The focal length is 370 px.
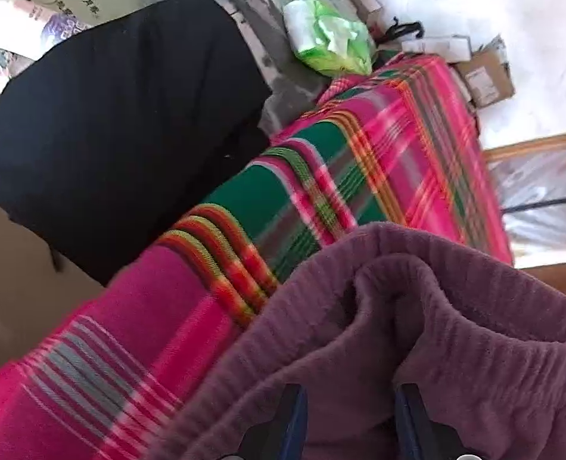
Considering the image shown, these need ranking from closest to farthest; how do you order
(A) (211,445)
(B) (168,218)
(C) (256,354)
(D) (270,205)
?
(A) (211,445)
(C) (256,354)
(D) (270,205)
(B) (168,218)

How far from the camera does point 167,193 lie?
25.0 cm

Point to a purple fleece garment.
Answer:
(476, 319)

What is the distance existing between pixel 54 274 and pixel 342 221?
27.86 inches

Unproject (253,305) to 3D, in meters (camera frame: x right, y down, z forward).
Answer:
(-0.013, 0.032, 0.156)

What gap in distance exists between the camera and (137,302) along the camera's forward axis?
0.394ft

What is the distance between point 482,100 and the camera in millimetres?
1143

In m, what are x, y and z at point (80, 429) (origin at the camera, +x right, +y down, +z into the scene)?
(-0.068, 0.057, 0.091)

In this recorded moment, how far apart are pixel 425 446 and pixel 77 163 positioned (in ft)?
0.78

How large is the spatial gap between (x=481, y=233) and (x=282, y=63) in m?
0.35

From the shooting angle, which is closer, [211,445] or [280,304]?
[211,445]

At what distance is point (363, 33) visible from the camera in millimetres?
477

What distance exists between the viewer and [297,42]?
41.9cm

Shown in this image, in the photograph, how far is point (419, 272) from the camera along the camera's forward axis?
128mm

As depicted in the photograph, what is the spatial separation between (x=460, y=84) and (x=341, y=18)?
2.916 feet

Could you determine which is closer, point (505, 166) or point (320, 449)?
point (320, 449)

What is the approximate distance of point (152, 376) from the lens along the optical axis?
4.52 inches

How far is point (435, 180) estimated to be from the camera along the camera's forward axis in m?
0.35
